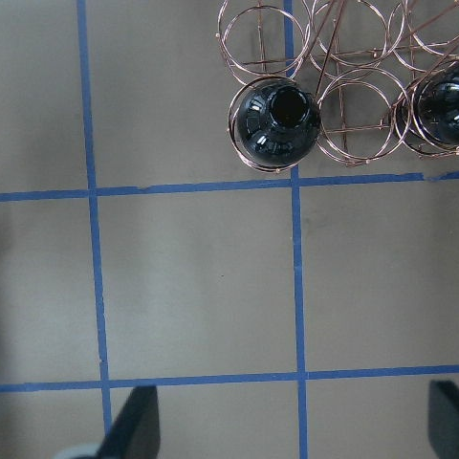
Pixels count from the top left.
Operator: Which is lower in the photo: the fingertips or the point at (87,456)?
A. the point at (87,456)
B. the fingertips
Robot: A
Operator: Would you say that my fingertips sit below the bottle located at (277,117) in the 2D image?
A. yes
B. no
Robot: A
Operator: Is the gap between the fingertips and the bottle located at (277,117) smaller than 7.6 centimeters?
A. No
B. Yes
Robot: A
